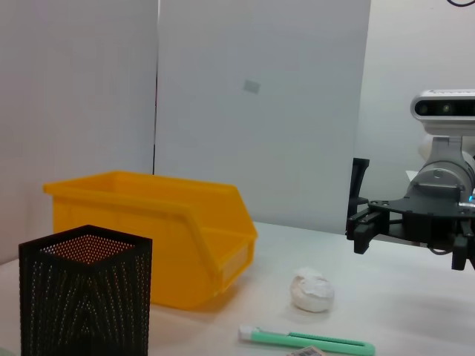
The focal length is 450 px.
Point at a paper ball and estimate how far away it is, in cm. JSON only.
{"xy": [311, 289], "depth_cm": 51.5}
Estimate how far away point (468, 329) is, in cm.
49.2
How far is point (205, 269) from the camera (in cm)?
46.1
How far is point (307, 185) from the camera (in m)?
0.872
